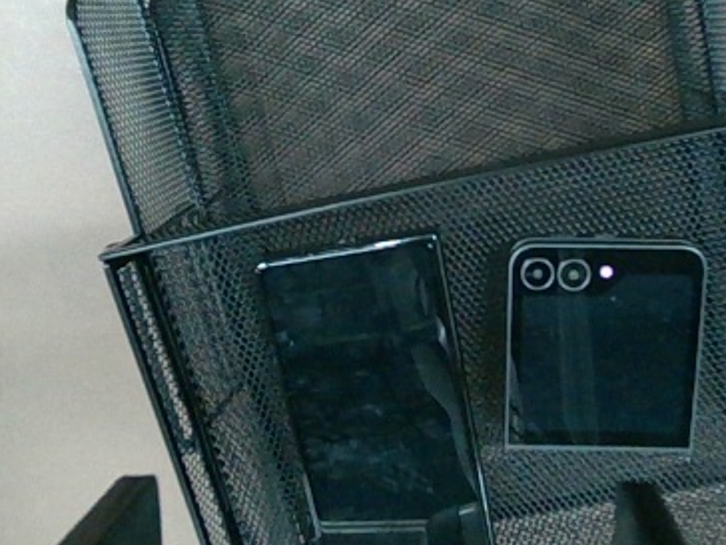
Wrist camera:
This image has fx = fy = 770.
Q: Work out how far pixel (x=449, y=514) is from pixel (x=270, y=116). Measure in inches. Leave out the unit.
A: 8.7
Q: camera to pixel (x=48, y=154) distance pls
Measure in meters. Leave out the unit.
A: 0.437
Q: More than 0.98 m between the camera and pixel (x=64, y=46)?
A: No
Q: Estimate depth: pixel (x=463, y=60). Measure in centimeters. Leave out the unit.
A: 38.7
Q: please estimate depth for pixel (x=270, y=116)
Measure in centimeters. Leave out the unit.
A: 41.1
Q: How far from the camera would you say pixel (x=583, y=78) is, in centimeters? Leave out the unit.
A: 38.1
